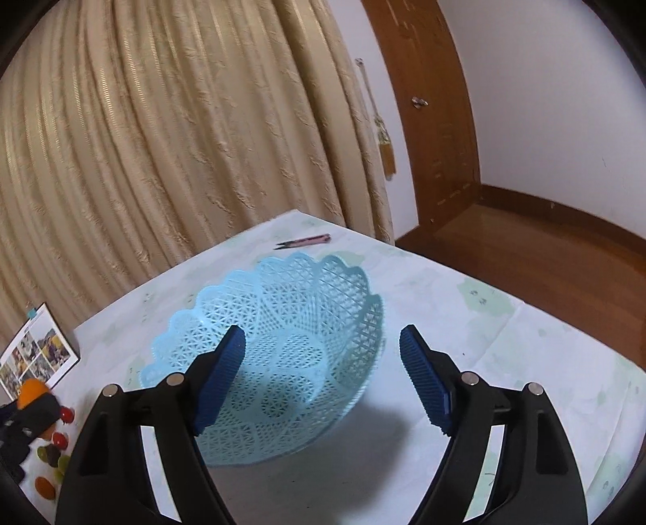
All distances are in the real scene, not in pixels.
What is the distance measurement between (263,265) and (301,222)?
24.2 centimetres

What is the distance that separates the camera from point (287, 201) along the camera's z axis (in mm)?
993

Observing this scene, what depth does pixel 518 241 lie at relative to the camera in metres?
1.364

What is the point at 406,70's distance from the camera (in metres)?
1.135

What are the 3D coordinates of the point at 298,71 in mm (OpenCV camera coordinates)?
(-89, -778, 777)

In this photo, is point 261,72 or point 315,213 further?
point 315,213

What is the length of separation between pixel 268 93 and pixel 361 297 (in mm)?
898

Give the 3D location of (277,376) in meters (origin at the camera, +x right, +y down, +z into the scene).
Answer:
(-0.036, 0.096, 0.195)

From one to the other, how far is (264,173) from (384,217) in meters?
0.583

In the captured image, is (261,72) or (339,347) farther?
(261,72)

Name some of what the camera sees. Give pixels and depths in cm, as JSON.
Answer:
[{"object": "light blue lattice plastic basket", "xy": [282, 355], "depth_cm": 21.5}, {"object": "bench", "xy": [464, 323], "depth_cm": 18.7}]

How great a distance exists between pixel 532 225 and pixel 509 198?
38.0cm

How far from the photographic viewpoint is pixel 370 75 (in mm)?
1034

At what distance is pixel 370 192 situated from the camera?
3.482ft

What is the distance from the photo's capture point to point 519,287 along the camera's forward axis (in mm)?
1056

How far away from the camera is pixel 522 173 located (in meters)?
1.477

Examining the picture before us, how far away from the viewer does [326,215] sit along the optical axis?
1077 millimetres

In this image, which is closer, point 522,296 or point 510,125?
point 522,296
